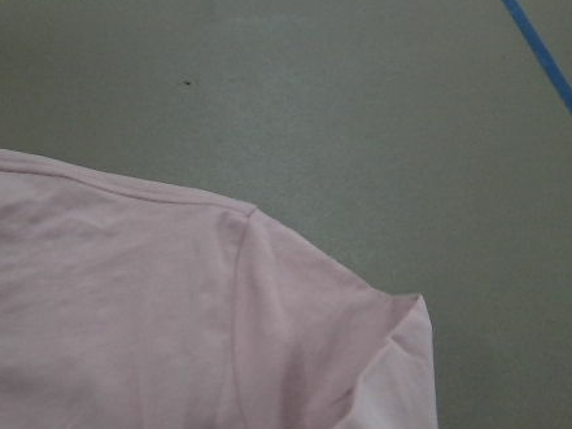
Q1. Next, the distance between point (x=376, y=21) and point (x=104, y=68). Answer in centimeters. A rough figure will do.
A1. 16 centimeters

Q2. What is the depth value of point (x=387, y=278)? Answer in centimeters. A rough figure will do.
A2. 27 centimeters

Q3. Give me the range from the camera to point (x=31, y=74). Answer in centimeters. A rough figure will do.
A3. 31 centimeters

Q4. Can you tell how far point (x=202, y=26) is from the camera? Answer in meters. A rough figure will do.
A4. 0.34 meters

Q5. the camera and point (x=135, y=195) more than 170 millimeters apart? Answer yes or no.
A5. yes

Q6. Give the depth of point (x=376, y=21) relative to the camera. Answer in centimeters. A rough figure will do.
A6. 37 centimeters

